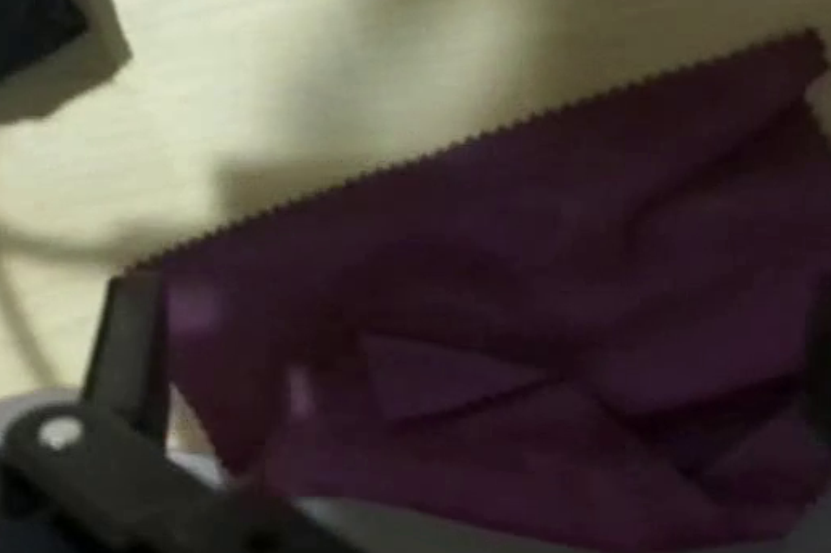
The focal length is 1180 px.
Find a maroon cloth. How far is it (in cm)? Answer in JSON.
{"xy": [491, 339], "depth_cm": 28.5}
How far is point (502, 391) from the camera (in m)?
0.282
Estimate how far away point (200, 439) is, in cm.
31.7
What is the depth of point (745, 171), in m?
0.265
